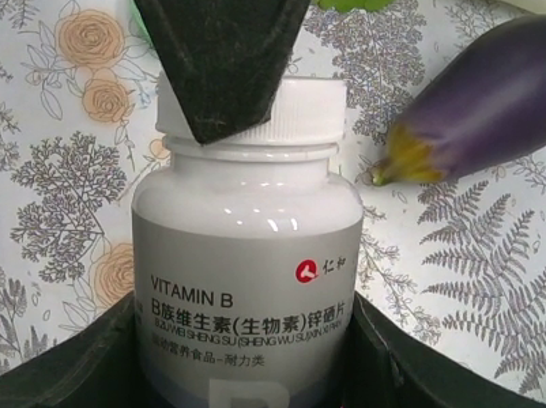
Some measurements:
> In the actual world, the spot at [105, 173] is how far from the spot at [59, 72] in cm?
6.7 centimeters.
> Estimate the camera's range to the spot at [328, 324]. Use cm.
10.8 centimeters.
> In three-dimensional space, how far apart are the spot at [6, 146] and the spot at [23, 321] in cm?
9.7 centimeters.
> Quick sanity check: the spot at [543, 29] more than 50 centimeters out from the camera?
No.
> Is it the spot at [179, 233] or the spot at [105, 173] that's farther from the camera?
The spot at [105, 173].
